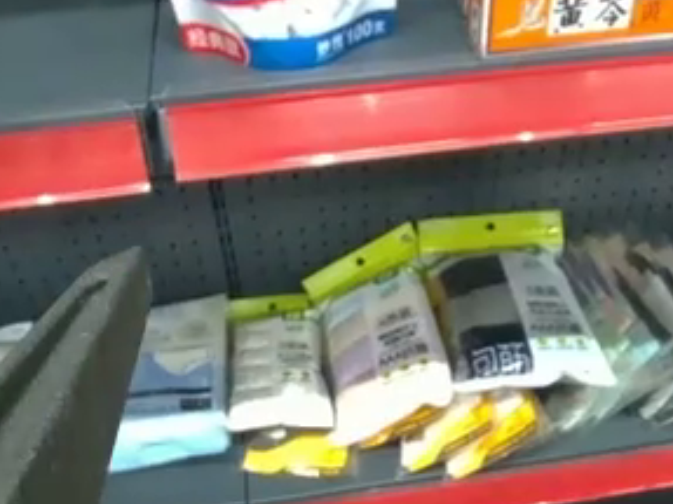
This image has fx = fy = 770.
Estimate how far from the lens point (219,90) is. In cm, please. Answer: 42.7
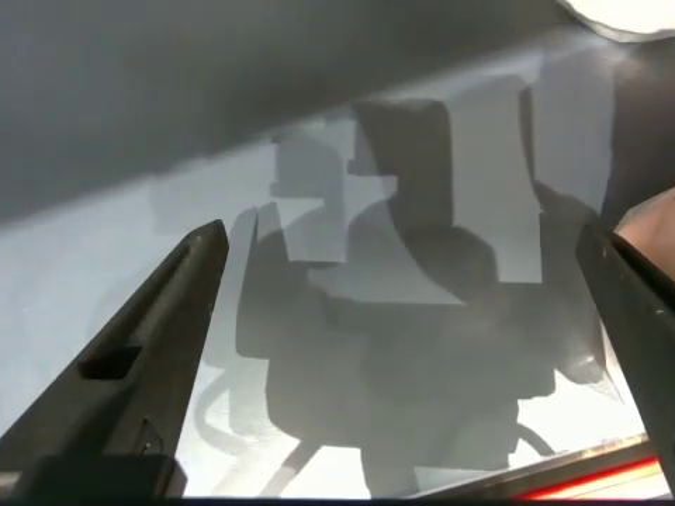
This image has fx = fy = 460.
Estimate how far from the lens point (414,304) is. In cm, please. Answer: 15.4
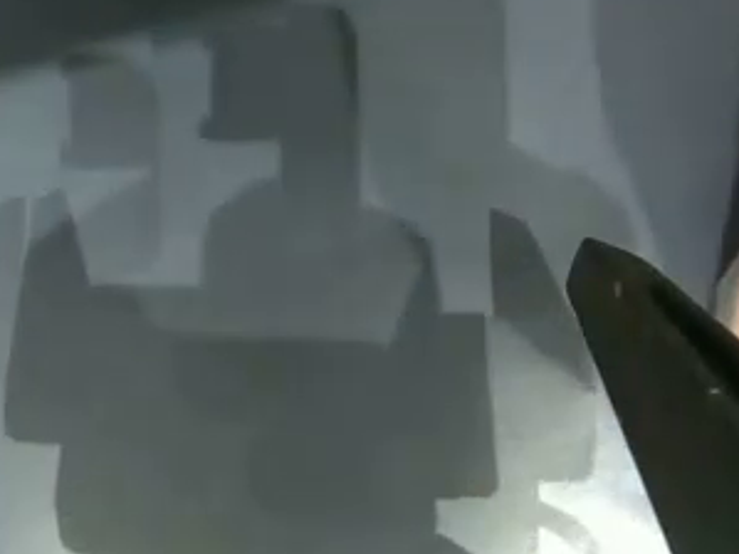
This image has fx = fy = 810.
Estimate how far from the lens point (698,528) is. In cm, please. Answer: 10.3
